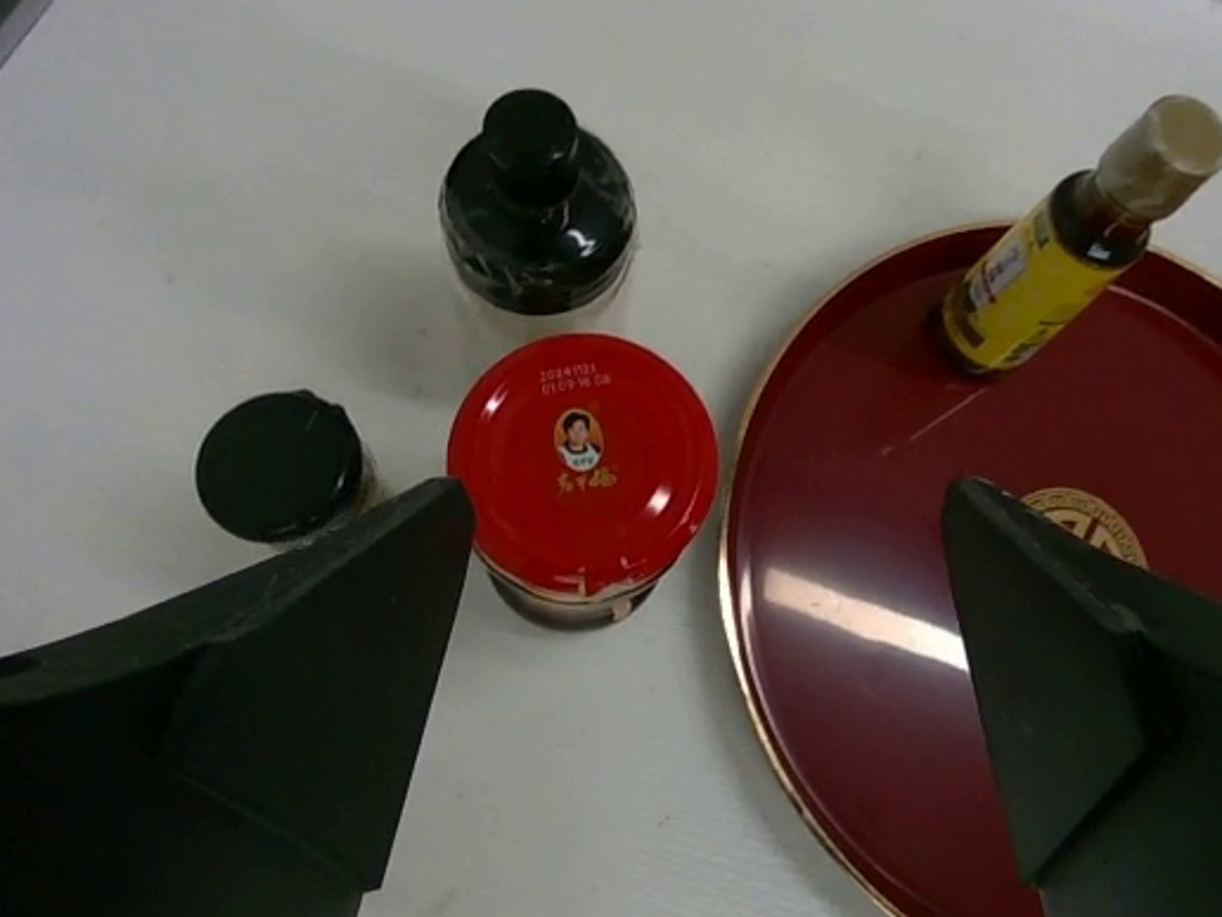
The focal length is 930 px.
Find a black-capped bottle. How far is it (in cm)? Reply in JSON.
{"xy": [536, 219], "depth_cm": 26.3}
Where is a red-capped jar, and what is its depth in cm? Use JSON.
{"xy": [581, 467], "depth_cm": 22.1}
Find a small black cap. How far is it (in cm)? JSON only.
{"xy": [280, 465], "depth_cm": 24.0}
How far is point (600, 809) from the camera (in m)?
0.323
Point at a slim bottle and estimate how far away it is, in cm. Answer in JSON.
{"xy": [1047, 254], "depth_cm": 31.7}
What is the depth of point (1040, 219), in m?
0.316
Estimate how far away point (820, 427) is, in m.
0.380
